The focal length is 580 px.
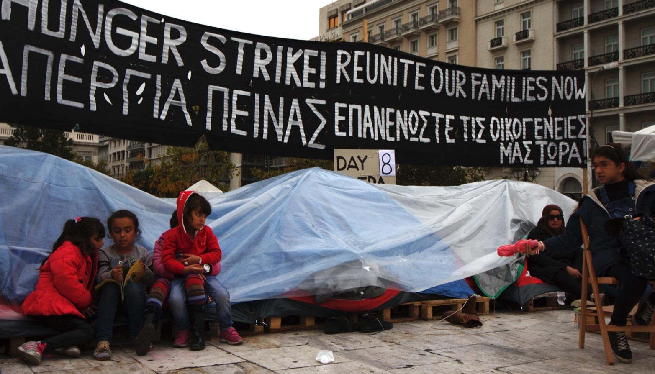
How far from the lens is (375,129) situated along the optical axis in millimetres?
7057

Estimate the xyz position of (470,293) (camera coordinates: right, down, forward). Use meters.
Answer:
(1.50, 1.12, 6.08)

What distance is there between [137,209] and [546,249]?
137 inches

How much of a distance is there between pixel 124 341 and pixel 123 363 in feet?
1.94

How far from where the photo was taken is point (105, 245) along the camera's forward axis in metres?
4.72

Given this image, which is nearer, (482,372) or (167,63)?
(482,372)

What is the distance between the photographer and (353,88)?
6868 millimetres

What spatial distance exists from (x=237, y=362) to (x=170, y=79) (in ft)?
9.39

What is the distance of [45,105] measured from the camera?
4664mm

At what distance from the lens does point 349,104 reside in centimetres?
682

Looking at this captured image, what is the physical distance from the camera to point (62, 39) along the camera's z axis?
4784 millimetres

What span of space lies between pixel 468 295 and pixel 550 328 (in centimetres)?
90

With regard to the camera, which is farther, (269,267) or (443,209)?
(443,209)

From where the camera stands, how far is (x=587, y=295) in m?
5.90

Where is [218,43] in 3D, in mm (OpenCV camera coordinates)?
(-1109, -1462, 5815)

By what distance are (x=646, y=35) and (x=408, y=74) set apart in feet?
109

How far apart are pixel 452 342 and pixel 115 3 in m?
4.13

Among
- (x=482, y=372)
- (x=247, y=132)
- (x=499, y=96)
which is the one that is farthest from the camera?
(x=499, y=96)

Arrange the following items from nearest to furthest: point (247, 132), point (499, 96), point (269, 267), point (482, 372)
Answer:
1. point (482, 372)
2. point (269, 267)
3. point (247, 132)
4. point (499, 96)

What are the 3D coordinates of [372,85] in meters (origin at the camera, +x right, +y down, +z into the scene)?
(0.55, -1.25, 7.06)

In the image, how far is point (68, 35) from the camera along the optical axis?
483 centimetres

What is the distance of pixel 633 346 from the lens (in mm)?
4757
